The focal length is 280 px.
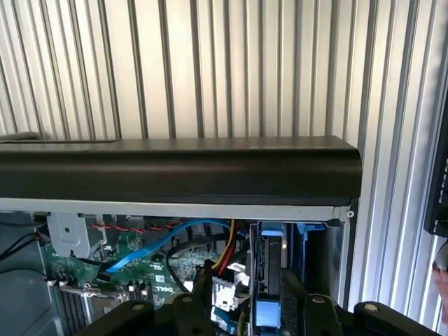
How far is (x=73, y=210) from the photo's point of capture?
0.738 ft

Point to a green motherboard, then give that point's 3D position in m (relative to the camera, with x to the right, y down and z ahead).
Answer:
[77, 269], at (-0.230, 0.156, 0.432)

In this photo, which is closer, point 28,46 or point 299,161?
point 299,161

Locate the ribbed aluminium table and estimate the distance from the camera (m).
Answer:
(210, 63), 0.344 m

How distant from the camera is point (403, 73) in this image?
31.5cm

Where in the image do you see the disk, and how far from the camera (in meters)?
[269, 263], 0.231 meters

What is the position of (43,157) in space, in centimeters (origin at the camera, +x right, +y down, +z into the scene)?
(-14.7, -1.2, 22.2)

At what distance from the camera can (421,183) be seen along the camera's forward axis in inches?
13.52

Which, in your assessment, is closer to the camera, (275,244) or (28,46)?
(275,244)

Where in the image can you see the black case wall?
[182, 168]

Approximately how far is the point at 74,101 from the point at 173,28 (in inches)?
6.87

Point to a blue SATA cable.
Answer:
(151,249)

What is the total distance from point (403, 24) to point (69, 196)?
38.3 cm

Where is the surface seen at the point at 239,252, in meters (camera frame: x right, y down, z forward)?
(0.014, 0.071, 0.242)

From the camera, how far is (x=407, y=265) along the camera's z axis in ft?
1.228

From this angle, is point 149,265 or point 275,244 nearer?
point 275,244

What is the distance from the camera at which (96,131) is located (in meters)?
0.391

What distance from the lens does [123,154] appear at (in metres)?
0.213

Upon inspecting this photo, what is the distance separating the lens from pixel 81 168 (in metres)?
0.215

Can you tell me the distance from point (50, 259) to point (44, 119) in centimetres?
21.8

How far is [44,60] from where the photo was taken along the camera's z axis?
0.373 meters

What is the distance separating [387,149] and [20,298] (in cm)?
53.7
